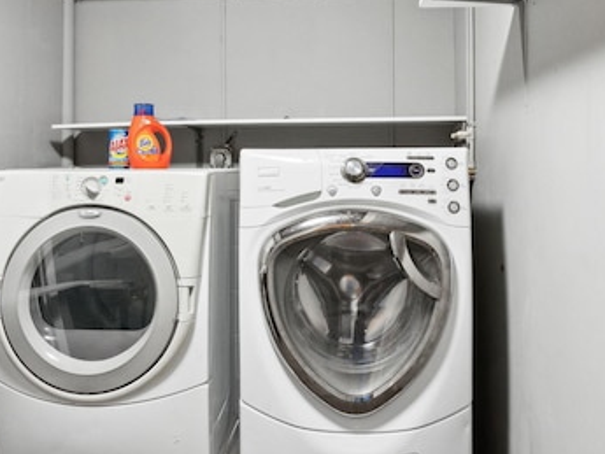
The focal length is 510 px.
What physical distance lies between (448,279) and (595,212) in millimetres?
563

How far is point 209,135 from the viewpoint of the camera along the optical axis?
259cm

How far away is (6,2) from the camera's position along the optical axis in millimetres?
2073

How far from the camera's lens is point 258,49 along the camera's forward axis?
254 cm

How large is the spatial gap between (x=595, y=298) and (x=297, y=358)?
33.5 inches

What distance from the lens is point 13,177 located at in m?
1.67

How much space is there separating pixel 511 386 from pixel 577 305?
603 millimetres

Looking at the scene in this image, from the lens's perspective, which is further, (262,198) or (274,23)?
(274,23)

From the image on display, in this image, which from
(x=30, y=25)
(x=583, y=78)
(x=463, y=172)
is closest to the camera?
(x=583, y=78)

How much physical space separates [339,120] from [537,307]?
1.22 m

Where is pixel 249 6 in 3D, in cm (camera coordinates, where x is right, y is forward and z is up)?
(-27, 252, 114)

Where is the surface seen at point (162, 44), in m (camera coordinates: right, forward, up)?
(-0.73, 2.58, 0.95)

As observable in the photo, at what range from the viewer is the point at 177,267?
5.39ft

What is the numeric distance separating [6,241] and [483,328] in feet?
5.59

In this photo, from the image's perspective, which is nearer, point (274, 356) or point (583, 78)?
point (583, 78)

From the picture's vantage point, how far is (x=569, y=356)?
1187 mm

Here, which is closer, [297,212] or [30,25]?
[297,212]

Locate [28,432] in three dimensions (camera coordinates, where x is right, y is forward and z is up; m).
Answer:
(-0.87, 1.73, -0.64)

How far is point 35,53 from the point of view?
7.59 ft

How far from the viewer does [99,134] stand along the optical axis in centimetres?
264

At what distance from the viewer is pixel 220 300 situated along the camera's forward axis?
1813 millimetres

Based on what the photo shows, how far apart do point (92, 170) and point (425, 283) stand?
1130mm

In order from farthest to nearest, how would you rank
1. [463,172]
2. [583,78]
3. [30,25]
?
1. [30,25]
2. [463,172]
3. [583,78]
